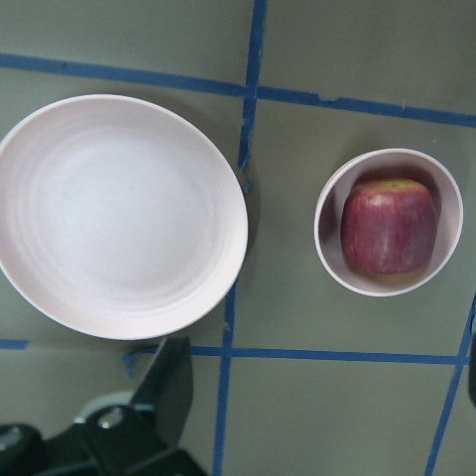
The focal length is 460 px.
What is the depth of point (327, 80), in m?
0.371
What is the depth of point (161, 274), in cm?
40.1
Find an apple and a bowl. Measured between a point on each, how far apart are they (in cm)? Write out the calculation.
Apple: at (390, 215), depth ≈ 34.8 cm
Bowl: at (388, 163), depth ≈ 38.2 cm
Difference in the image plane ≈ 4.5 cm
Depth difference = 38.2 − 34.8 = 3.4 cm
Straight-line distance = √(difference in the image plane² + depth difference²) = √(4.5² + 3.4²) = 5.6 cm
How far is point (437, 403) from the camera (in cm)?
49.9
